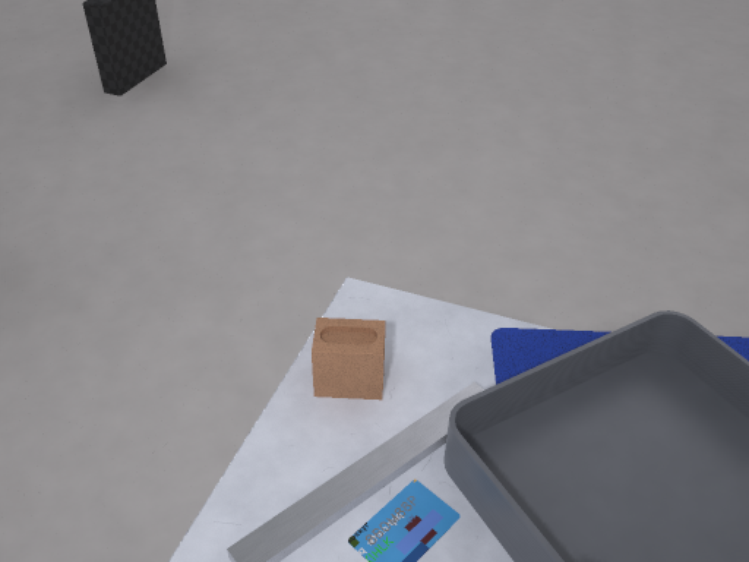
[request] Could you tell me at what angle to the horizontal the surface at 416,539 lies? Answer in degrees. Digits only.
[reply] 0
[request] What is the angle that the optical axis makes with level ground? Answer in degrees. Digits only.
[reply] 40
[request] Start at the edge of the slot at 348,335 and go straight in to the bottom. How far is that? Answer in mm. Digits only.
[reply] 7
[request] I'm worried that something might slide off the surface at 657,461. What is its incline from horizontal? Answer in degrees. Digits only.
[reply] 0
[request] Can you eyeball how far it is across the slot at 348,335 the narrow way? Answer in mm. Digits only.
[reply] 24
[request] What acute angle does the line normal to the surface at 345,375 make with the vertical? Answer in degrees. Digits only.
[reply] 90
